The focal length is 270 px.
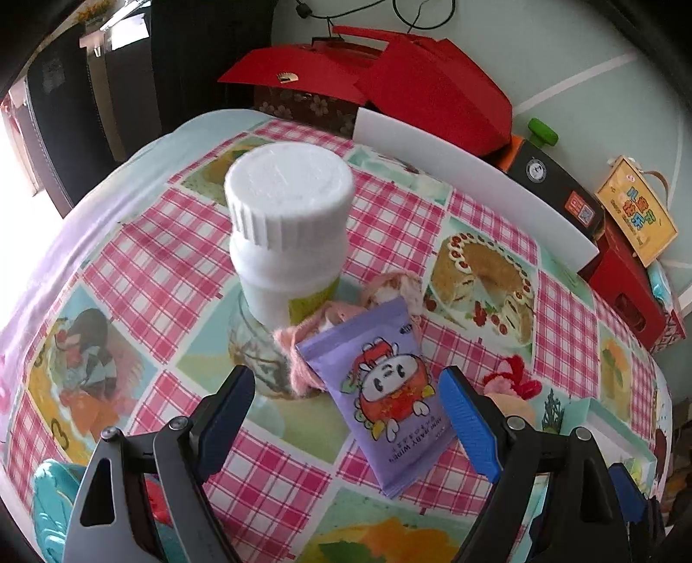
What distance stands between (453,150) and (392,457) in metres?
0.335

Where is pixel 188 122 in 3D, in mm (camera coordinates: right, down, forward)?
(-224, -251, 271)

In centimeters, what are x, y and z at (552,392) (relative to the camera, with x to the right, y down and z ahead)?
(18.1, 8.3, 16.8)

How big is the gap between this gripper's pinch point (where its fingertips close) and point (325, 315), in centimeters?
2.9

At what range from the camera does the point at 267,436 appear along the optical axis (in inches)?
5.14

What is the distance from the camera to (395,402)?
0.415ft

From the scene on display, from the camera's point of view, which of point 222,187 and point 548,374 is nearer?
point 548,374

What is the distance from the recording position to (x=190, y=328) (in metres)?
0.153

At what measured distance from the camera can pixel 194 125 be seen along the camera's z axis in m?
0.267

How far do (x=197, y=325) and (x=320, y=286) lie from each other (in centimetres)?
9.5

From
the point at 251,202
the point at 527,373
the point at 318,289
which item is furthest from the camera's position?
the point at 527,373

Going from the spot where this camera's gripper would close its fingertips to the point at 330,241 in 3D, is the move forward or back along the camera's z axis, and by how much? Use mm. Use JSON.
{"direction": "back", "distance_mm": 28}

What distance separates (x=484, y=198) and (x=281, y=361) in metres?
0.317

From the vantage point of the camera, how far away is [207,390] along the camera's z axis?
0.137 metres

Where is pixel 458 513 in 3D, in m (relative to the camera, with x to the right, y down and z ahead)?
(0.073, 0.139, 0.116)

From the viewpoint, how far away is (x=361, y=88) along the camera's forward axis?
28.4 cm

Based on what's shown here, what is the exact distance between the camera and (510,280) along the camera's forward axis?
0.218 m

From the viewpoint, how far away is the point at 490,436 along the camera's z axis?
0.212ft

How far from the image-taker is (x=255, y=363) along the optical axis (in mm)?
152

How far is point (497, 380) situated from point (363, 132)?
1.119ft

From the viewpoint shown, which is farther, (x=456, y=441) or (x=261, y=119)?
(x=261, y=119)

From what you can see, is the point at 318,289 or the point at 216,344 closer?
the point at 318,289

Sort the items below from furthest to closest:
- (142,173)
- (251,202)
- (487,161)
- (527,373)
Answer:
(487,161) → (142,173) → (527,373) → (251,202)

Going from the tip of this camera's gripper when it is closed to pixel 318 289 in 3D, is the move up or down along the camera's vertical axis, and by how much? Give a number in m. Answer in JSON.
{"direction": "up", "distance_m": 0.038}

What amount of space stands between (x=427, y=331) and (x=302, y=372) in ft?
0.306

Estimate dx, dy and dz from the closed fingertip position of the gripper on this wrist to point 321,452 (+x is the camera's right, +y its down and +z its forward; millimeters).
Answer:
(-13, 52, 0)

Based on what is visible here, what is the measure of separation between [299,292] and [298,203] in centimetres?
4.4
